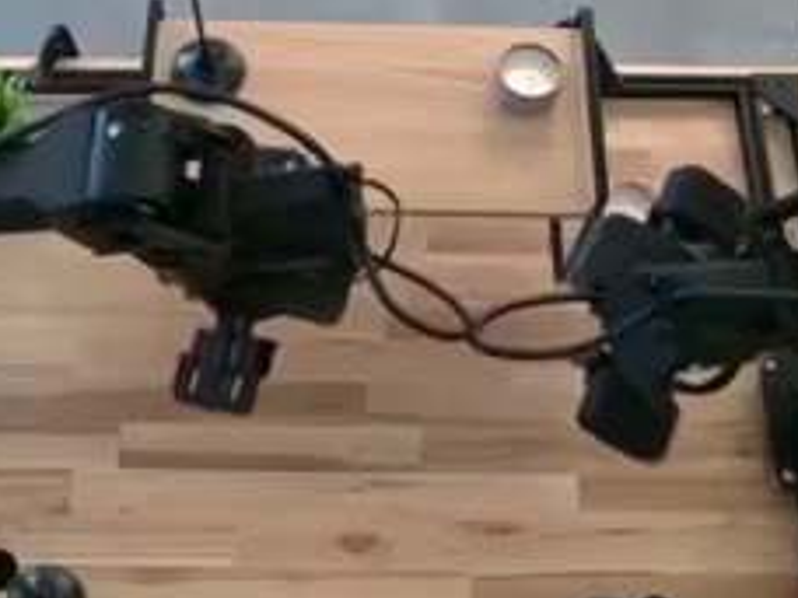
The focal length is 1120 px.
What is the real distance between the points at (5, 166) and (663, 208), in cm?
41.0
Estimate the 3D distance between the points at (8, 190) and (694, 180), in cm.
42.4
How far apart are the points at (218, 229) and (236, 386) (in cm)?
14.8
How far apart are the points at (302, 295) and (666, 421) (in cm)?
23.7
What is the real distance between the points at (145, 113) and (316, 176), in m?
0.097
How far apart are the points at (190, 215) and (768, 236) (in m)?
0.311
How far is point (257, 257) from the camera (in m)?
0.626
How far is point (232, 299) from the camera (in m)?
0.707
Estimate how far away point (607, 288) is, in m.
0.650
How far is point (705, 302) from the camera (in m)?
0.548
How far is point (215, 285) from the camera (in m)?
0.675
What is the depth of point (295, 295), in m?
0.694
